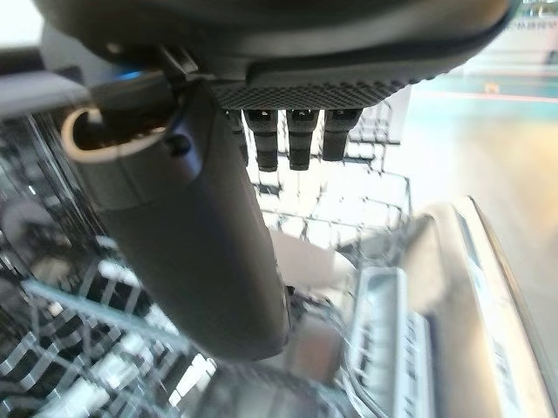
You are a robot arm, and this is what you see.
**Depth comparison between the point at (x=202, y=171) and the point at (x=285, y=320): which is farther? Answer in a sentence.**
That would be the point at (x=285, y=320).

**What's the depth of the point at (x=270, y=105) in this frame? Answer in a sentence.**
The point at (x=270, y=105) sits about 77 mm away.

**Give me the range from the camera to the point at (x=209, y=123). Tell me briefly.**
Roughly 52 mm.

